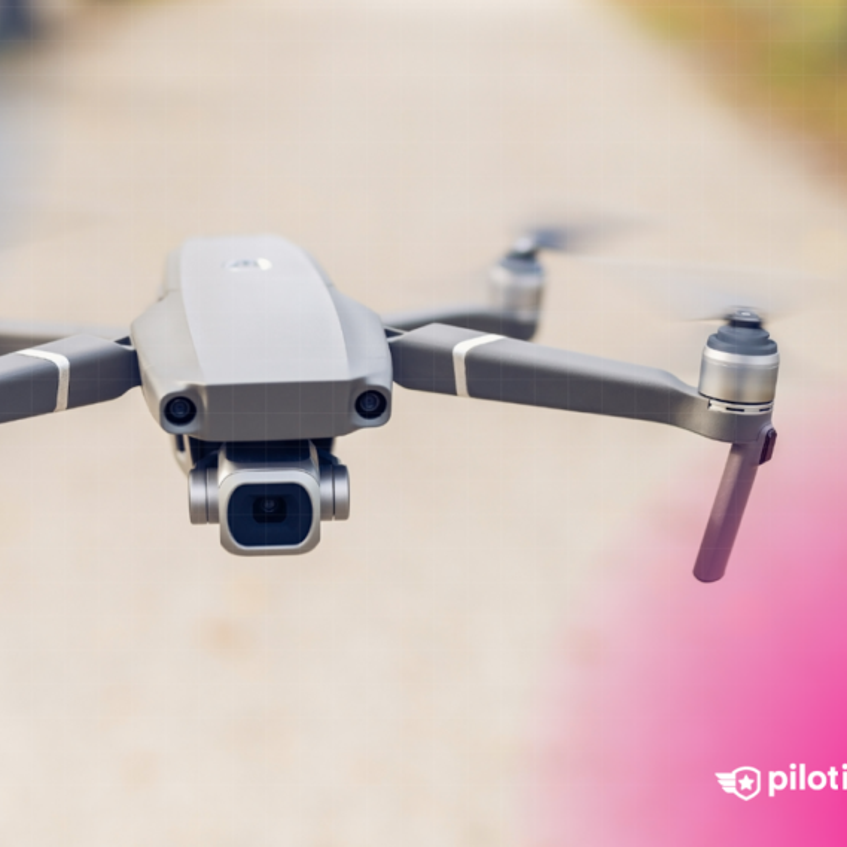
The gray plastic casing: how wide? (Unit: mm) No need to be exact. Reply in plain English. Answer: Approximately 76 mm.
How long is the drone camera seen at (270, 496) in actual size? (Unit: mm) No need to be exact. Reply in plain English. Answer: It comes to about 46 mm.
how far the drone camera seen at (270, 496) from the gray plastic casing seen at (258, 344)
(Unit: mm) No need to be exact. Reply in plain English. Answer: Roughly 44 mm in a straight line.
